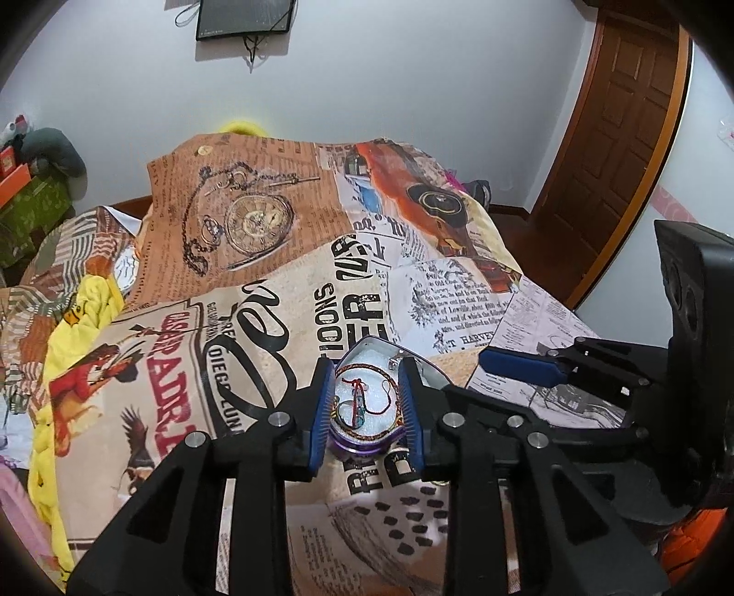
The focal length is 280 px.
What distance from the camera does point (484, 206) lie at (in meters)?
1.460

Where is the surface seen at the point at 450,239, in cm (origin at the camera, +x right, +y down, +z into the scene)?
(18.2, -12.2, 59.3)

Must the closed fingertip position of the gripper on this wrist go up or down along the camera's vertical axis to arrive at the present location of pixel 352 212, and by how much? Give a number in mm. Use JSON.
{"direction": "up", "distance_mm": 173}

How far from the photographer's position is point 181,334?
10.27 inches

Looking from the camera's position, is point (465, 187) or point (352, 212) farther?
point (465, 187)

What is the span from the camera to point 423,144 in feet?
4.547

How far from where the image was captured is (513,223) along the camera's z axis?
1.903m

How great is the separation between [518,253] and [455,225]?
1.285 metres

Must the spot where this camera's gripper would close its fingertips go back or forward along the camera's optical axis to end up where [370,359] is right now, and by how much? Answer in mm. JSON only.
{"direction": "forward", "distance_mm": 93}

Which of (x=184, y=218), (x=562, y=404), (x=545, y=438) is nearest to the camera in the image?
(x=545, y=438)

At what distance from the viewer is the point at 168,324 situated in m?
0.284

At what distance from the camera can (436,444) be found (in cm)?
7.0

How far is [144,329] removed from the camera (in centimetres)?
26.6

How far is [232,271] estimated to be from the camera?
41.6 centimetres

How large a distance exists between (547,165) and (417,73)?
126.1cm

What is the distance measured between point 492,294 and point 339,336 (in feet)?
0.679

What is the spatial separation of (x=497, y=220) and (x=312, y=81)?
61.51 inches

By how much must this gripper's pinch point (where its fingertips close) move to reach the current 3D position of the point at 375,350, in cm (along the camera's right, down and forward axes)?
(0.7, 1.1, 10.0)

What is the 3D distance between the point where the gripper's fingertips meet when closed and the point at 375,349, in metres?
0.101

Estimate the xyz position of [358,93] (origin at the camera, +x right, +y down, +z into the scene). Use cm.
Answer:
(-4.2, -95.2, 108.6)

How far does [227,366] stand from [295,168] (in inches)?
17.19

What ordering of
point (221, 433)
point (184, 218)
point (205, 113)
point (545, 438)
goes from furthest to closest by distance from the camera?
point (205, 113), point (184, 218), point (221, 433), point (545, 438)

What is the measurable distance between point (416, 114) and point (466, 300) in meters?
1.333

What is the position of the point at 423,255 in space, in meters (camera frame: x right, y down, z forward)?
(0.088, -0.062, 0.430)

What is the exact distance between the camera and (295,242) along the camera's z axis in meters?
0.435

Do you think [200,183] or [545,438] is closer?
[545,438]
